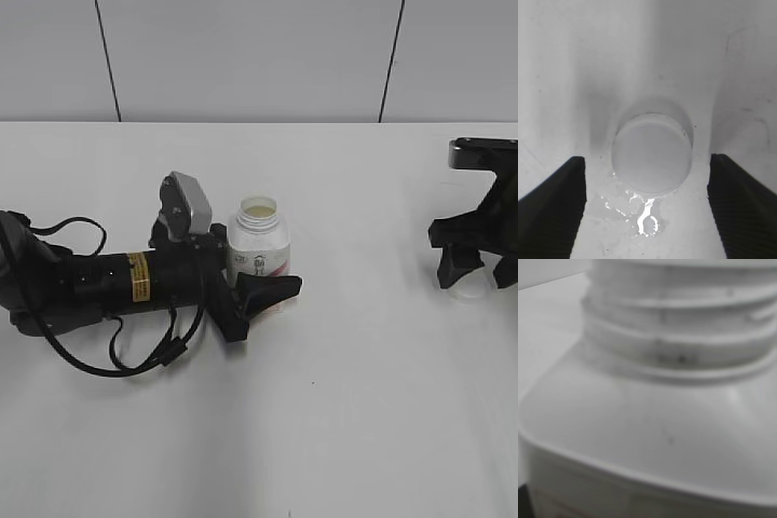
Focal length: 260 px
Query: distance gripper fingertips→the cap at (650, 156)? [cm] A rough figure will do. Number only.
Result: 1
